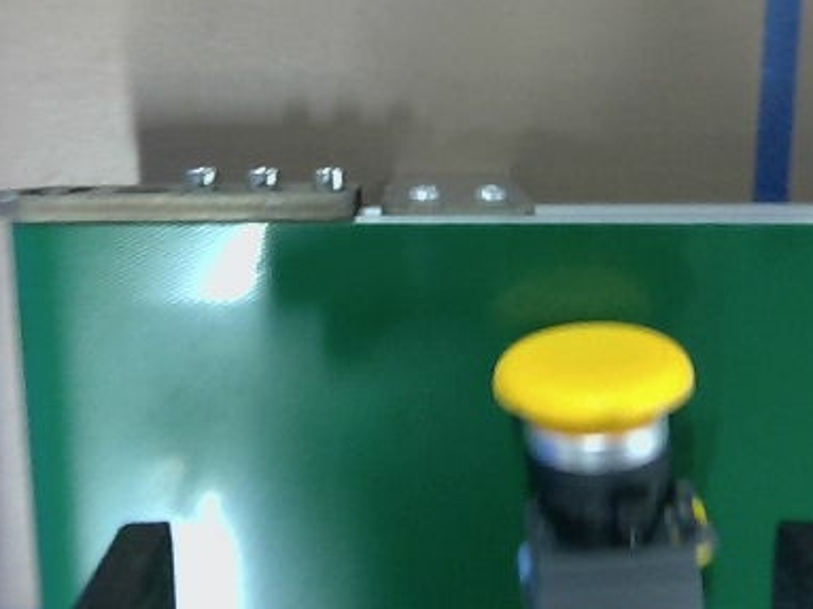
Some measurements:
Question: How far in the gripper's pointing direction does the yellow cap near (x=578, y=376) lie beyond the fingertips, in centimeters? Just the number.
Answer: 5.2

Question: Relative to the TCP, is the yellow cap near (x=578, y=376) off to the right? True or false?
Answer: true

